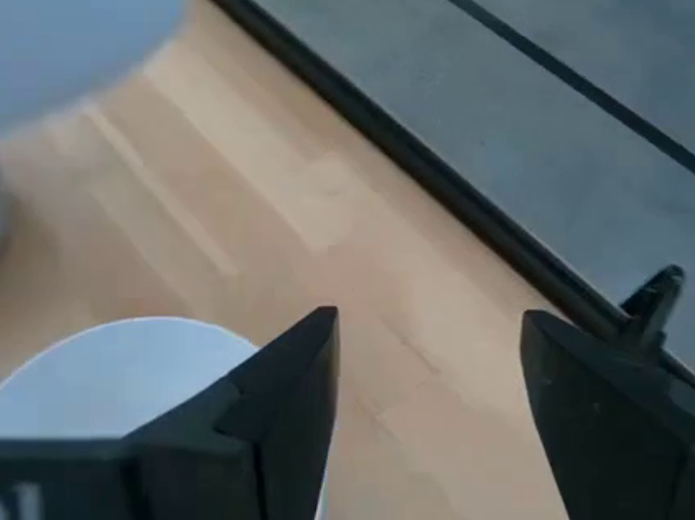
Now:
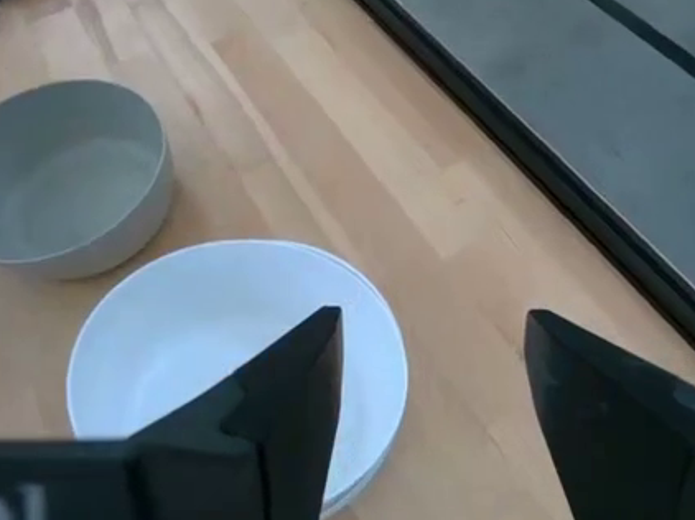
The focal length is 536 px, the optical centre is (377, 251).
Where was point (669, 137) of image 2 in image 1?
[524, 122]
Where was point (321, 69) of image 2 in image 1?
[171, 65]
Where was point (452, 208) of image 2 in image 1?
[323, 200]
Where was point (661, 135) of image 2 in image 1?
[517, 121]
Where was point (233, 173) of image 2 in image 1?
[78, 182]
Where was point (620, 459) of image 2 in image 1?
on the gripper
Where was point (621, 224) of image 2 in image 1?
[487, 202]
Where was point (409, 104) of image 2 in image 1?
[269, 97]
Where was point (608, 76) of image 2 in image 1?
[465, 67]
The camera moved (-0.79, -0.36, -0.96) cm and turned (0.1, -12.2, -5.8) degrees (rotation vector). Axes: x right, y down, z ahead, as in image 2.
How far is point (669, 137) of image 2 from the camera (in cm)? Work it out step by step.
Same point in image 1: (524, 122)
Lens distortion: small
Without the rotation = (524, 122) rotated by (-0.1, 12.2, 5.8) degrees = (670, 134)
Parallax in y = 134 - 137 = -3 px, too small to triangulate
Estimated depth: about 152.8 cm
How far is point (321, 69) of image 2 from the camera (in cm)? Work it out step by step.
Same point in image 1: (171, 65)
Lens distortion: small
Without the rotation = (171, 65) rotated by (-0.1, 12.2, 5.8) degrees = (312, 62)
Parallax in x = 312 - 321 = -9 px, too small to triangulate
Estimated depth: about 47.7 cm
